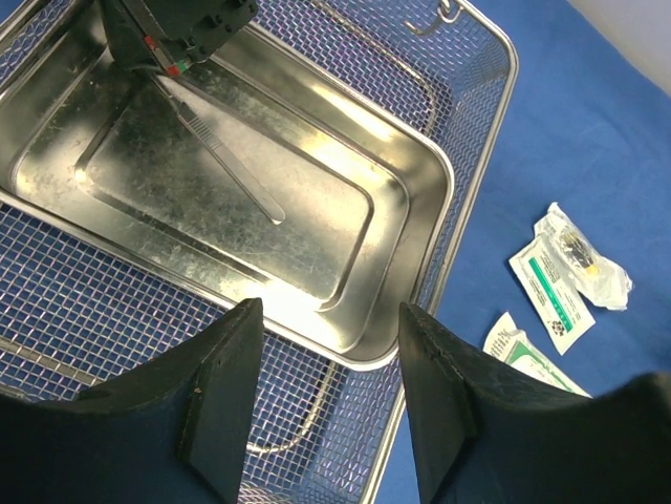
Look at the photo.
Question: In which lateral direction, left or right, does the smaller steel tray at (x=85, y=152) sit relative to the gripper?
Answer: left

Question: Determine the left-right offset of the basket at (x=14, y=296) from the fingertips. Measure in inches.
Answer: 6.4 in to the left

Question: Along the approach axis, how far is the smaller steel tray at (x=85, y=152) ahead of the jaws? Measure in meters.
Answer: approximately 0.125 m

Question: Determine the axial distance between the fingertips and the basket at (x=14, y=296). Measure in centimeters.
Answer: approximately 4.9 cm

